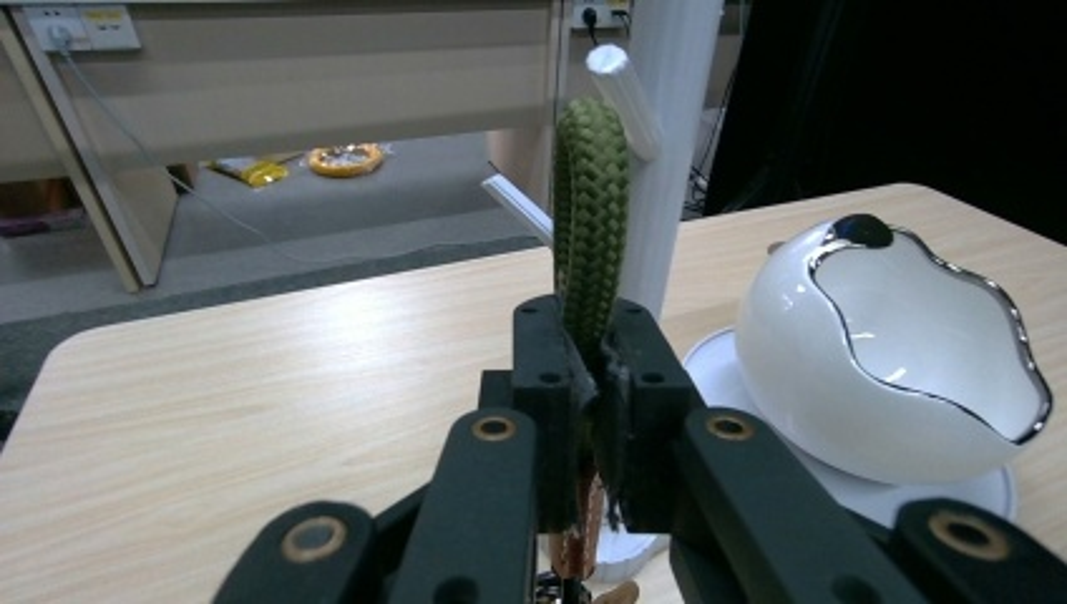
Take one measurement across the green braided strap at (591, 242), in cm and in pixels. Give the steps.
Physical size ≈ 4.3 cm
Edges: (591, 99), (591, 366)
Size in pixels = 366 - 99 = 267 px
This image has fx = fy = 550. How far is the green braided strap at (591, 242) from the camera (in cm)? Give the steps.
Distance = focal length · physical size / size in pixels = 550 · 4.3 / 267 = 8.9 cm
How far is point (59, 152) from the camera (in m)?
1.197
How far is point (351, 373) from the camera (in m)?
0.333
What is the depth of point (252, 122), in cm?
135.0
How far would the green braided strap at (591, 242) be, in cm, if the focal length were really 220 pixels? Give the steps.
Distance = focal length · physical size / size in pixels = 220 · 4.3 / 267 = 3.5 cm
